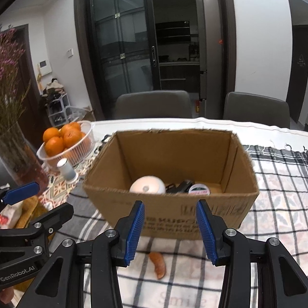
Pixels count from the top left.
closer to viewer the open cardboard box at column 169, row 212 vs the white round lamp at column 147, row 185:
open cardboard box
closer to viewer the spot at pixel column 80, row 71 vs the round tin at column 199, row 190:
round tin at column 199, row 190
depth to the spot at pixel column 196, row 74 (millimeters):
2824
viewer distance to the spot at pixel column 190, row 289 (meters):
0.169
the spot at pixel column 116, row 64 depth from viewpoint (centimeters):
138.7
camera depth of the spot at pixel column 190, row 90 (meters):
3.081
